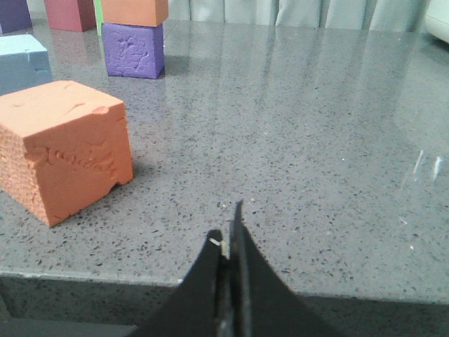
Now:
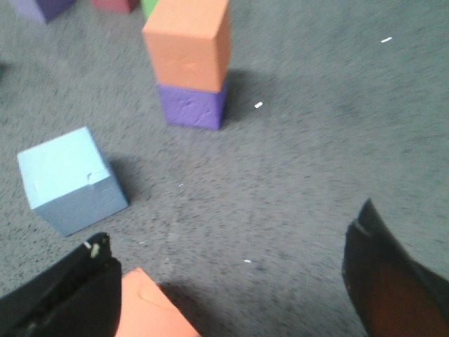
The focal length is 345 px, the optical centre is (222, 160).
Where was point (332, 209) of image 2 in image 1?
[258, 112]
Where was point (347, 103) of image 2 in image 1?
[268, 70]
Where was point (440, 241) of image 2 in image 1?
[354, 125]
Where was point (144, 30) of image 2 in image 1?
out of view
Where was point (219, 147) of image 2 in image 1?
[156, 85]
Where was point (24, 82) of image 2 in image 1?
out of view
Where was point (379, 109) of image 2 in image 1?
[294, 73]
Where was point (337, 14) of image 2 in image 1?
[256, 39]
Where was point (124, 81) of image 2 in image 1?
[70, 57]
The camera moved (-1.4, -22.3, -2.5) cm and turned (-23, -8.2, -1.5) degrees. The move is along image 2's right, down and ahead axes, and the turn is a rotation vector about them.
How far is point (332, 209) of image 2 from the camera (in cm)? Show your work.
In image 1: (258, 112)
Lens distortion: small
Corrected for the turn = (258, 112) rotated by (23, 8.2, 1.5) degrees = (323, -49)
Shift in y = -49 - 209 = -258 px
Pixels from centre = -49 - 160 = -209 px
Depth = (focal length * move down - pixels from centre * move ahead) / shift = (345 * (-22.3) - (-209) * (-2.5)) / (-258) = (-7693.5 - 522.5) / (-258) = -8216 / (-258) = 31.8 cm
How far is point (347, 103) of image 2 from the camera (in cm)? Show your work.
In image 1: (268, 70)
Lens distortion: small
Corrected for the turn = (268, 70) rotated by (23, 8.2, 1.5) degrees = (342, -111)
Shift in y = -111 - 103 = -214 px
Pixels from centre = -111 - 160 = -271 px
Depth = (focal length * move down - pixels from centre * move ahead) / shift = (345 * (-22.3) - (-271) * (-2.5)) / (-214) = (-7693.5 - 677.5) / (-214) = -8371 / (-214) = 39.1 cm
